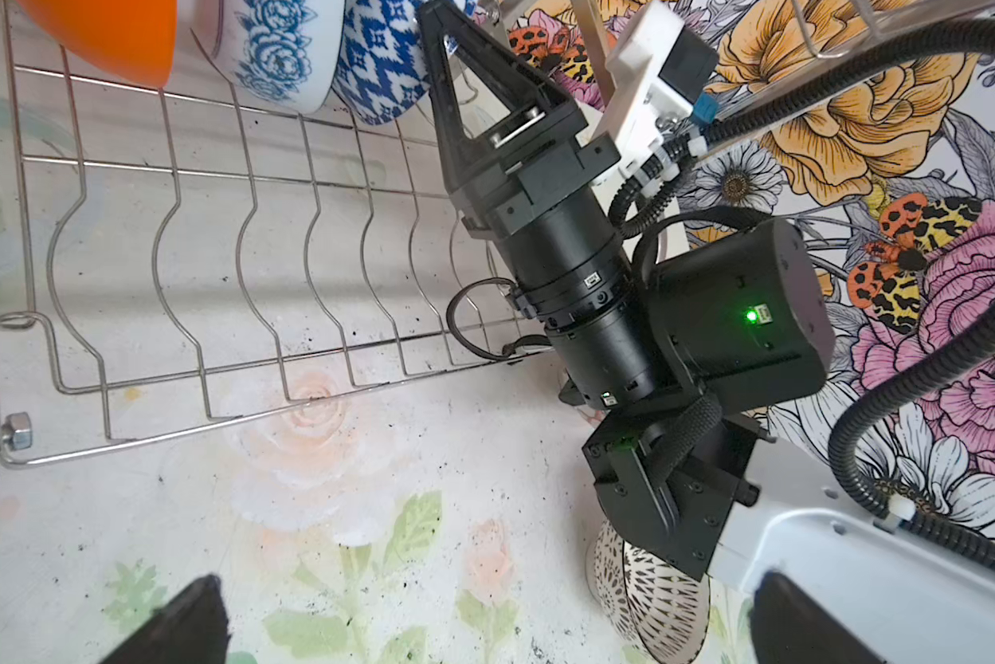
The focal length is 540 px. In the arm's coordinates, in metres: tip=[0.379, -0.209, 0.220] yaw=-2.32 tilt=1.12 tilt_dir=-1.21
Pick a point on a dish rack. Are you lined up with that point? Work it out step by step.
Dish rack: pixel (237, 266)
Where the gripper would land, going straight down: (160, 606)
Gap right in the image ≈ -0.001 m
Gap up in the image ≈ 0.154 m
Image right, in the arm's axes = (cos(yaw), sin(yaw)) = (cos(-2.32), sin(-2.32)) = (-0.681, -0.732)
Image up, in the arm's axes = (-sin(yaw), cos(yaw)) = (0.732, -0.681)
Move = gap right * image right + gap up * image up = -0.001 * (-0.681, -0.732) + 0.154 * (0.732, -0.681) = (0.113, -0.104) m
New position = tip + move = (0.379, -0.209) + (0.113, -0.104) = (0.492, -0.313) m
Length of the move = sqrt(0.113^2 + (-0.104)^2) = 0.154 m
Lined up (within 0.02 m)? 0.154 >= 0.02, so no
